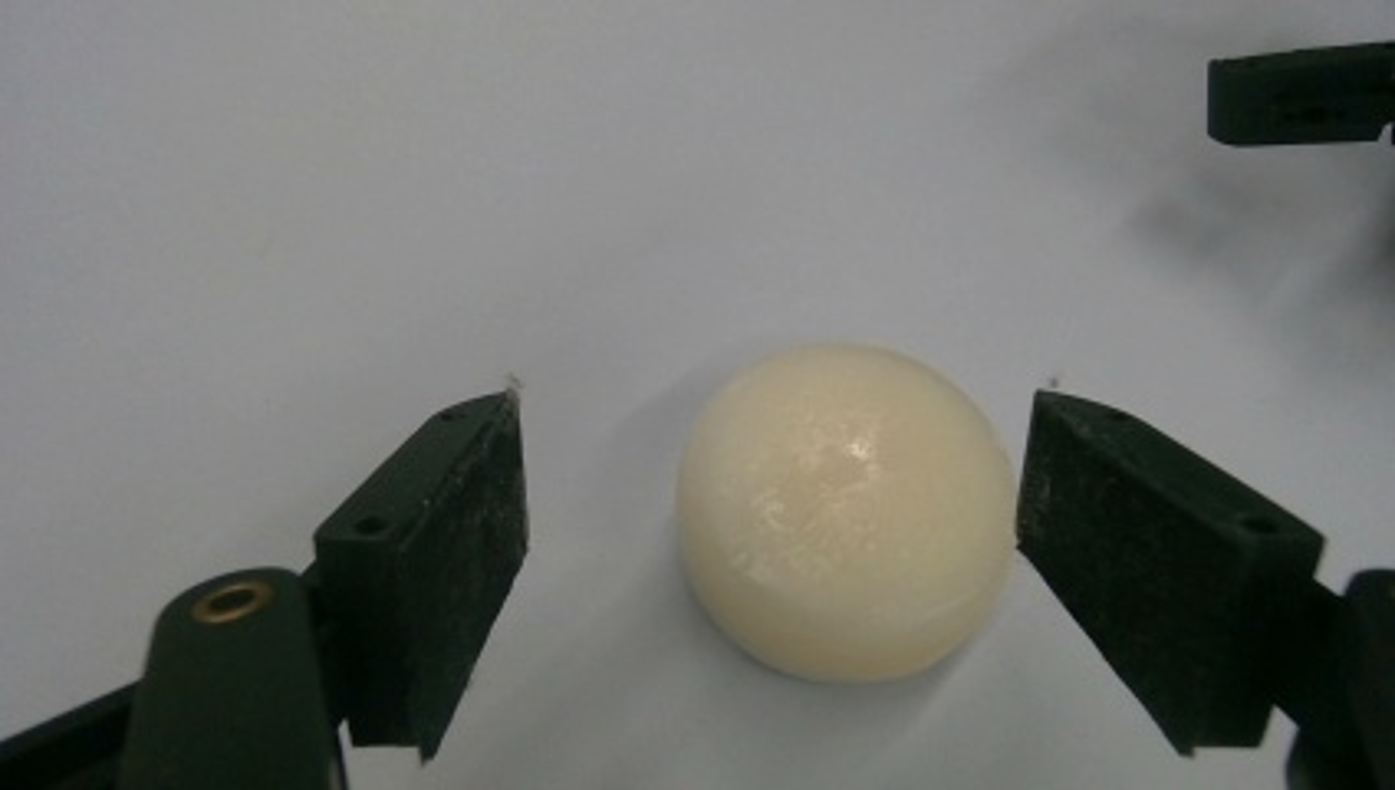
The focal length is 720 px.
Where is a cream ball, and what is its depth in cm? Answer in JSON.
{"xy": [847, 508], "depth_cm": 12.5}
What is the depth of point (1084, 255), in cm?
21.3
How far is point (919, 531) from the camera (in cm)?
12.4
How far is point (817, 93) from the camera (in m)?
0.247
